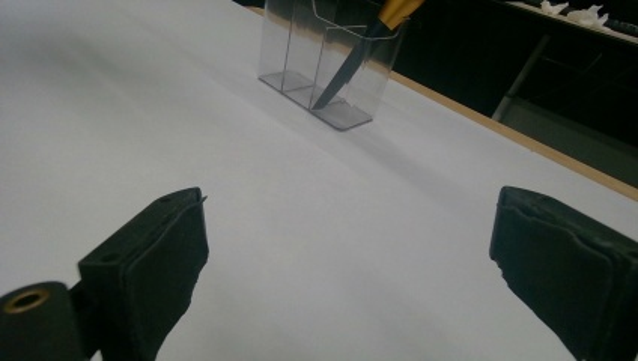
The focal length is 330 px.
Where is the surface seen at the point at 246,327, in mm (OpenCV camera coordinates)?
(-33, 67, 148)

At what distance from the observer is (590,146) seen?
1410 millimetres

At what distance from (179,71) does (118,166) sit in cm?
16.0

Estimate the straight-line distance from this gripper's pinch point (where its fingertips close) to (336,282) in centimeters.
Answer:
8.2

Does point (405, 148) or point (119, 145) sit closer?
point (119, 145)

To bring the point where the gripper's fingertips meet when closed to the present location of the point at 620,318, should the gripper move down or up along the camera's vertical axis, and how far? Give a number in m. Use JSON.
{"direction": "down", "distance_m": 0.018}

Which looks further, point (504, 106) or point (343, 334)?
point (504, 106)

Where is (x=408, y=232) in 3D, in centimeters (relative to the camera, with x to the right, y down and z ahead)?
(6.1, 3.5, 22.3)

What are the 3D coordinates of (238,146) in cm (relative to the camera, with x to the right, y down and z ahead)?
(-6.2, -2.6, 25.5)

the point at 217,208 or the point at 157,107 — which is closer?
the point at 217,208

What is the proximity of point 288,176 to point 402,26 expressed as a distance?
0.550 feet

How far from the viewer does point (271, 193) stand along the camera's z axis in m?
0.222

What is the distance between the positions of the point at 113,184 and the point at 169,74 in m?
0.168

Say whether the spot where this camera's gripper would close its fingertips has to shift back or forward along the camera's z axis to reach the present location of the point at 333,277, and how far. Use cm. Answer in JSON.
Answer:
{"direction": "forward", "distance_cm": 6.8}

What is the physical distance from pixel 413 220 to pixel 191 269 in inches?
7.11

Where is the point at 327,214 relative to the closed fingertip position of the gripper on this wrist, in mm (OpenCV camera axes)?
(-3, 16, 106)

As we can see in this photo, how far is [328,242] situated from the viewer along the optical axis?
199mm

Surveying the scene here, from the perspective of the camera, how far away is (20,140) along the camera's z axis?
207 millimetres

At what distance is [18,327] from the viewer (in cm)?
5.0

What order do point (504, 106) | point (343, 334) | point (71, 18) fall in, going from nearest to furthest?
point (343, 334), point (71, 18), point (504, 106)

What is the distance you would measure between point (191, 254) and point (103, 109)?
229 mm

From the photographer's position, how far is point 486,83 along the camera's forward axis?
155.2cm

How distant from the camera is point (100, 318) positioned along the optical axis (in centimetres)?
6.0

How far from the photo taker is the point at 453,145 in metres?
0.342

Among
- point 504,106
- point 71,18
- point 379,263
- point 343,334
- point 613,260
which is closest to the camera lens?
point 613,260

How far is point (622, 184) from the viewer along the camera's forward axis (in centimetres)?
39.7

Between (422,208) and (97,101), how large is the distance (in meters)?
0.269
